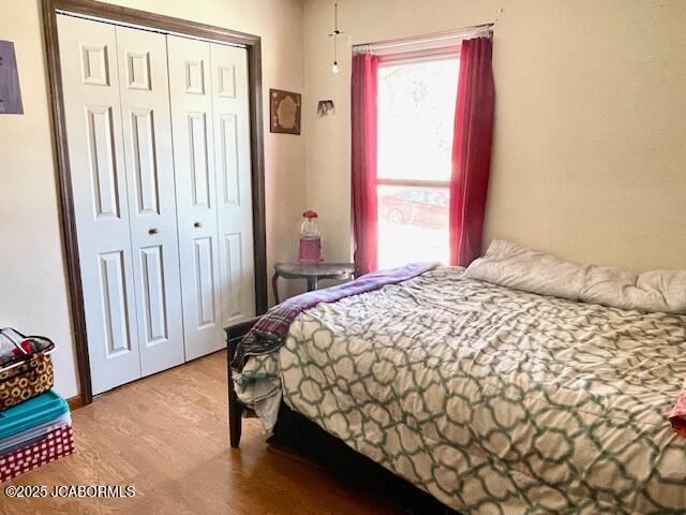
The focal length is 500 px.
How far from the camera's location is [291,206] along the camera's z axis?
3.84 m

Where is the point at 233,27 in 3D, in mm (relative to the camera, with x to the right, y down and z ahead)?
(-709, -1483, 3242)

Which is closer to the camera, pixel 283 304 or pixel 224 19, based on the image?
pixel 283 304

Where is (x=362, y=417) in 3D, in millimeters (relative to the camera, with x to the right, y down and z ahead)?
(76, 615, 1928)

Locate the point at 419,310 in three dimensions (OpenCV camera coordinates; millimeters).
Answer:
(347, 240, 2277)

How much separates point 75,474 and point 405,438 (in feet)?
4.84

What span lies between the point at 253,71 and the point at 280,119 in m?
0.38

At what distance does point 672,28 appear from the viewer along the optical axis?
2316 mm

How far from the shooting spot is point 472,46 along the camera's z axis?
2.86 meters

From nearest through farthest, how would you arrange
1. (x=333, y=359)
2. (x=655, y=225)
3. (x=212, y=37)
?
(x=333, y=359), (x=655, y=225), (x=212, y=37)

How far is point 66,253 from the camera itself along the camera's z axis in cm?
259

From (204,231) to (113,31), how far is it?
1.24 m

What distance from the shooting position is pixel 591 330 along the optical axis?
204 centimetres

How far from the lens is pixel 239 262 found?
11.7 feet

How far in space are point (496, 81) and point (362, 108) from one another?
35.4 inches

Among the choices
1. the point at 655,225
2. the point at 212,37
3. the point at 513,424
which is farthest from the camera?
the point at 212,37

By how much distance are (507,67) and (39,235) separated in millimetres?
2630

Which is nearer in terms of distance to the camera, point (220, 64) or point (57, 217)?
point (57, 217)

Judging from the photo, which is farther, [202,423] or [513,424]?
[202,423]

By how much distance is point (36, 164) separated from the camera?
2.45 metres

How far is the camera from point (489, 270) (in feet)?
9.14

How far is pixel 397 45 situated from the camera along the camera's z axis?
323cm

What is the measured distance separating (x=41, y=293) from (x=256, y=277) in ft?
4.78
